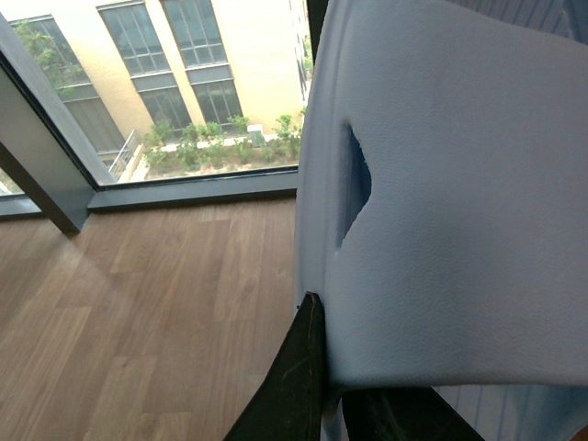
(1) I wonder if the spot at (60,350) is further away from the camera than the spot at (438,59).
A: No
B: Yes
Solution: B: Yes
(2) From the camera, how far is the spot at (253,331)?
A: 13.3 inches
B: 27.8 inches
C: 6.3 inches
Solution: B: 27.8 inches
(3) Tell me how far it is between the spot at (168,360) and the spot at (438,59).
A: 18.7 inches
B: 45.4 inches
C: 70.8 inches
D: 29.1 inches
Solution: D: 29.1 inches
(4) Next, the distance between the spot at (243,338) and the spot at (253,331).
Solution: 0.9 inches
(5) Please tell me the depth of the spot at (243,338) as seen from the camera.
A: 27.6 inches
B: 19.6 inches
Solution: A: 27.6 inches
